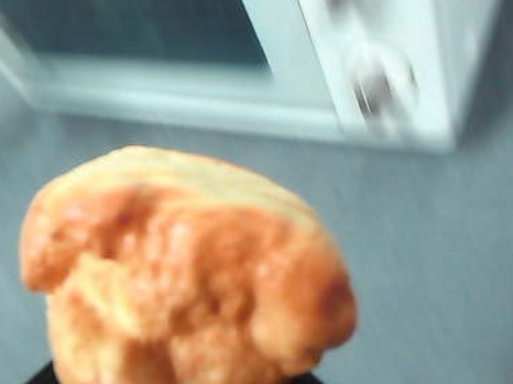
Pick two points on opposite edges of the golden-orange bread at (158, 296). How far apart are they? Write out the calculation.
Physical span ≈ 4.4 cm
Edge pixels: (27, 213), (289, 378)
Span in pixels = √((289 − 27)² + (378 − 213)²) = 310 px
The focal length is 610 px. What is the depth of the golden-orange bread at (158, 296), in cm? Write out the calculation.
Distance = focal length × physical span ÷ span in pixels = 610 × 4.4 ÷ 310 = 8.7 cm
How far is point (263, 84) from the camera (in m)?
0.387
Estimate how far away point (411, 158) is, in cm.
38.6
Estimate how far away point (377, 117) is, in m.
0.333
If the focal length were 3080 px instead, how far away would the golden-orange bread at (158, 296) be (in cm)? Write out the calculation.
Distance = focal length × physical span ÷ span in pixels = 3080 × 4.4 ÷ 310 = 43.7 cm
